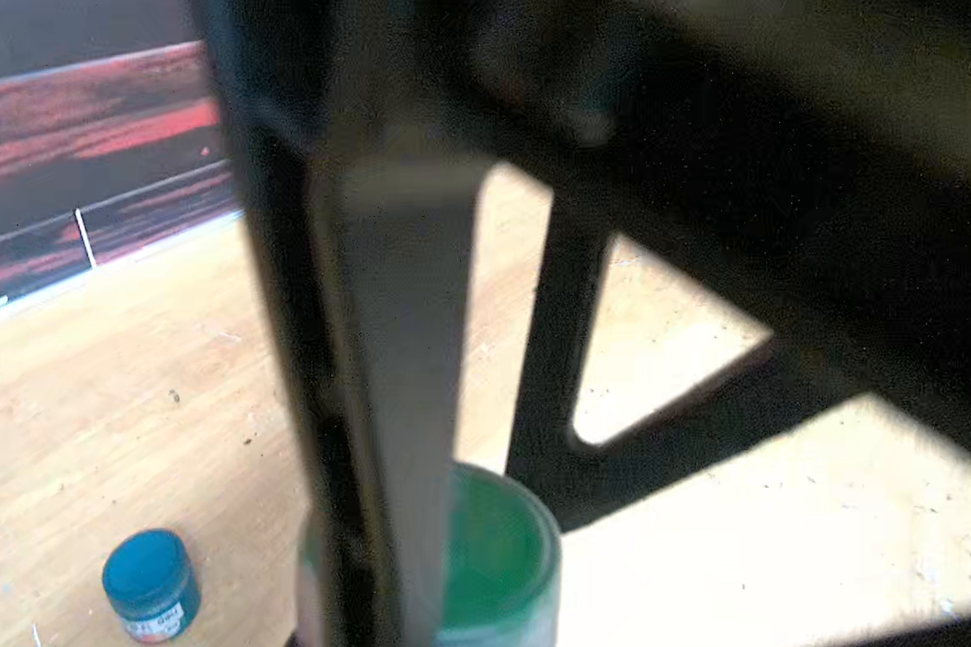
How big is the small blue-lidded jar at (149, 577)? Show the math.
Physical size ≈ 4.4 cm
Edges: (132, 536), (174, 638)
Apparent size = √((174 - 132)² + (638 - 536)²) = 110 px
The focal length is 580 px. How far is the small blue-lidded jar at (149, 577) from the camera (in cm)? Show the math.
Distance from the camera = focal length · physical size / apparent size = 580 · 4.4 / 110 = 23.2 cm
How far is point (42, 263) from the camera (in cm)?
49.1
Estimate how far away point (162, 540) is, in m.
0.25
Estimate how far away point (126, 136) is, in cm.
50.3
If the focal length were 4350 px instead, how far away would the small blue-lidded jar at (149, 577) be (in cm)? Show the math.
Distance from the camera = focal length · physical size / apparent size = 4350 · 4.4 / 110 = 174.0 cm
